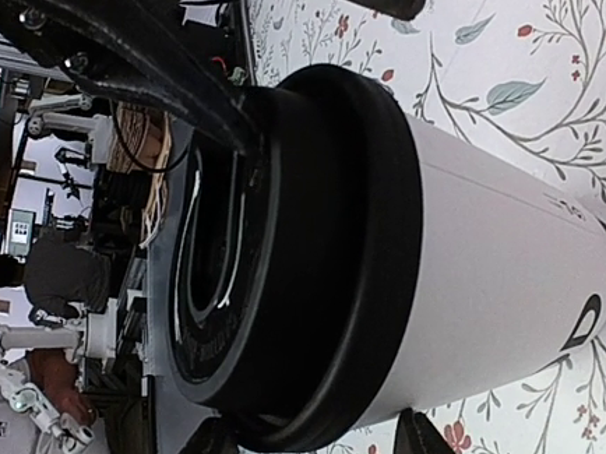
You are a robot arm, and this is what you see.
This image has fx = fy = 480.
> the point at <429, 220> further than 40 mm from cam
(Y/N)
Y.
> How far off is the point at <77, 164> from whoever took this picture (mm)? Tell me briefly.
I'd estimate 3687 mm.
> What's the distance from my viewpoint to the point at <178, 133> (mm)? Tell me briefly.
763 mm, roughly.
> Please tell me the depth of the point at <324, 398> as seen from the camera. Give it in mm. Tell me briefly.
About 77 mm from the camera.
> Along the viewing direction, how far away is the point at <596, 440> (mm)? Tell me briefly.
130 mm.
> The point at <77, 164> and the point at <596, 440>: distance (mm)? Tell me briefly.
Just about 4123 mm.
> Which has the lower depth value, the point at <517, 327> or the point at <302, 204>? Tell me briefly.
It's the point at <302, 204>.
